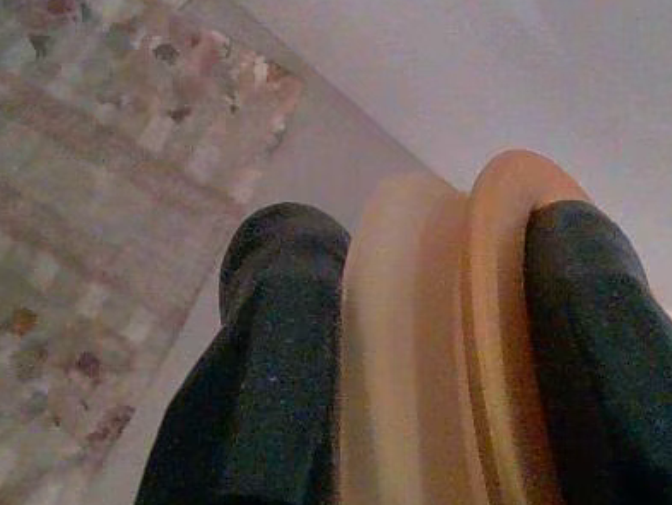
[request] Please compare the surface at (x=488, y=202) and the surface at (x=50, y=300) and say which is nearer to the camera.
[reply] The surface at (x=488, y=202)
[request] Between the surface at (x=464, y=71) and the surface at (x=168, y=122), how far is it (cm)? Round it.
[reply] About 38cm
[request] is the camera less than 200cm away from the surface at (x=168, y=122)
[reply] Yes
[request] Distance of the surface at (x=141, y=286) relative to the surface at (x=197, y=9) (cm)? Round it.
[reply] About 27cm
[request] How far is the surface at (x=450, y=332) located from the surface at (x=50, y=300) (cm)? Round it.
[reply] About 66cm
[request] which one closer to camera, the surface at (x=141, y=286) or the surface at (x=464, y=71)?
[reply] The surface at (x=464, y=71)
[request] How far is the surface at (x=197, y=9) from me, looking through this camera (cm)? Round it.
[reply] About 67cm
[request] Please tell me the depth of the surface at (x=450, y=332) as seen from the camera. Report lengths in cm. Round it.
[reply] About 7cm
